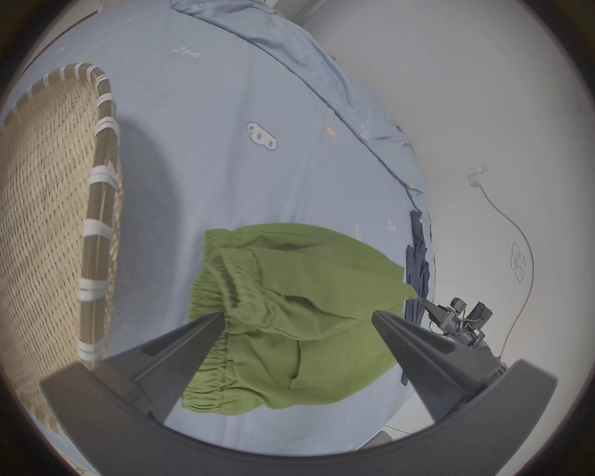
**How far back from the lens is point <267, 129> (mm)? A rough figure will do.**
207

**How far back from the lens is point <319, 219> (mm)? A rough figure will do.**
241

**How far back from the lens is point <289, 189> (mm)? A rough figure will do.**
214

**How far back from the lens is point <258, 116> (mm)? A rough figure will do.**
200

